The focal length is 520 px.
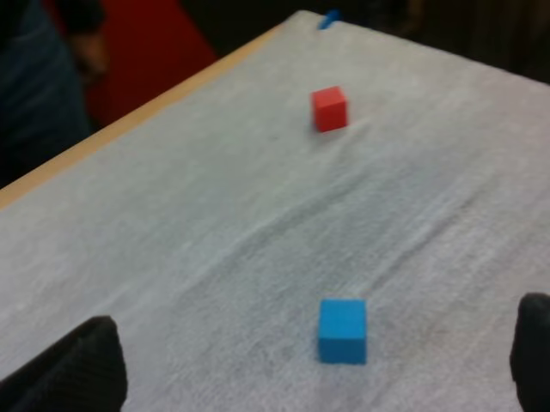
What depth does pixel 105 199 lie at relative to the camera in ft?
2.151

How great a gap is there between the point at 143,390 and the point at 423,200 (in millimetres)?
342

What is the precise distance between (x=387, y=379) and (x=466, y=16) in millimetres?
1404

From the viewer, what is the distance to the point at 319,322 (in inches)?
19.08

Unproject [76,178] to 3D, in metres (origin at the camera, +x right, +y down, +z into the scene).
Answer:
(-0.275, -0.048, 0.694)

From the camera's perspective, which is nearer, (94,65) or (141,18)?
(94,65)

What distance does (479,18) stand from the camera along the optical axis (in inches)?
58.80

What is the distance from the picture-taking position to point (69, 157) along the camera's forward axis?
730 mm

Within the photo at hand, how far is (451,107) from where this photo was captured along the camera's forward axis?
2.239ft

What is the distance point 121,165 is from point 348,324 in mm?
412

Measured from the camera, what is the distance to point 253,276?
53.4 cm

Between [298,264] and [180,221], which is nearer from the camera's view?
[298,264]

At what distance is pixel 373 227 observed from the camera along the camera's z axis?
557mm

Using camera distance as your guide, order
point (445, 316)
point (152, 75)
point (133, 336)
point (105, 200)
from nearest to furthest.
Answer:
point (445, 316), point (133, 336), point (105, 200), point (152, 75)

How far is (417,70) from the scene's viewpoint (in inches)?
29.78

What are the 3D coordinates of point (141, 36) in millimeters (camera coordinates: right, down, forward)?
(-295, -366, 1076)

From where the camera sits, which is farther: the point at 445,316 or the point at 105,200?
the point at 105,200

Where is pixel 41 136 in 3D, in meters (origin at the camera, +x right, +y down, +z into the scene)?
(-0.363, -0.118, 0.784)

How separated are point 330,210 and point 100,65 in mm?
507

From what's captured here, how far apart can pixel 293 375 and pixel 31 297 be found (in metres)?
0.301

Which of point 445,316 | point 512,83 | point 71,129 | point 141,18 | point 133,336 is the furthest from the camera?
point 141,18

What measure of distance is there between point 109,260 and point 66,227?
9.0 centimetres

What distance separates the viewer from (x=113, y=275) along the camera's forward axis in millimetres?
564
